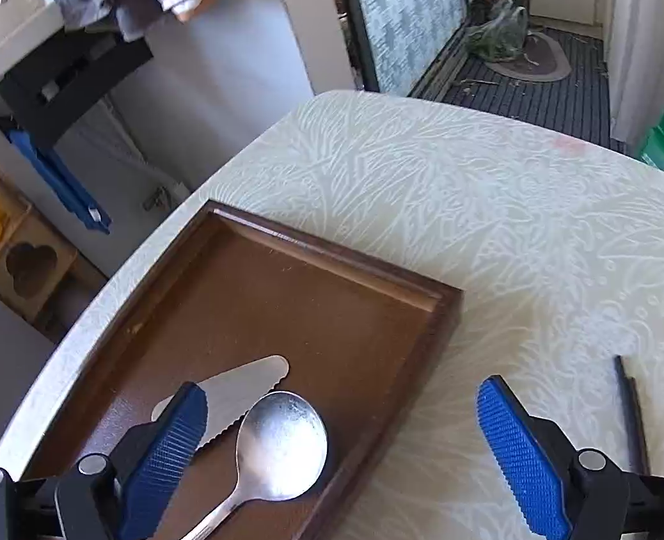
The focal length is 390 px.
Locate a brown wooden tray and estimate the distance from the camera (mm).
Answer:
(317, 291), 222 mm

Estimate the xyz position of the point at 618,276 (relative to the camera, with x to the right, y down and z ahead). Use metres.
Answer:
(0.170, 0.003, 0.189)

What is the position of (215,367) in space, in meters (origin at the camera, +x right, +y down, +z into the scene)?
(-0.066, 0.055, 0.211)

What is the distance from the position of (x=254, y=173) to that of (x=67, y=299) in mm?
1115

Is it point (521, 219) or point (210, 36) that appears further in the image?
point (210, 36)

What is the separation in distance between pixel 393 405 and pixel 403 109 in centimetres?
25.9

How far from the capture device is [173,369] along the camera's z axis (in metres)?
0.22

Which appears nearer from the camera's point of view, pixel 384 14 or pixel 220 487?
pixel 220 487

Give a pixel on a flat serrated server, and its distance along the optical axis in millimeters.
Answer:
(240, 387), 196 millimeters

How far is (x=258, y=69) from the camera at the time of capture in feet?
2.11

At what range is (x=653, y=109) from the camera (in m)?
0.74

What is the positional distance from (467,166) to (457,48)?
1352 mm

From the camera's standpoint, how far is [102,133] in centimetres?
91.7

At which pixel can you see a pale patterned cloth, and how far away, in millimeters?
(567, 240), 212 millimeters

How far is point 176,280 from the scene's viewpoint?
249mm

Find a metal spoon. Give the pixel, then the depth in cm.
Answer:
(279, 451), 16.1 cm

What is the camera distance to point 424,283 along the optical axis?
187 mm

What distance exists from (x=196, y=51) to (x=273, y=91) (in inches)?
7.67

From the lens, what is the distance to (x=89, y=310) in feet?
0.91

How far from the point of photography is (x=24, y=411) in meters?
0.24

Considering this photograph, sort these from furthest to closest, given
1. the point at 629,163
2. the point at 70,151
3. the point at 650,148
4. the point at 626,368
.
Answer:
1. the point at 70,151
2. the point at 650,148
3. the point at 629,163
4. the point at 626,368
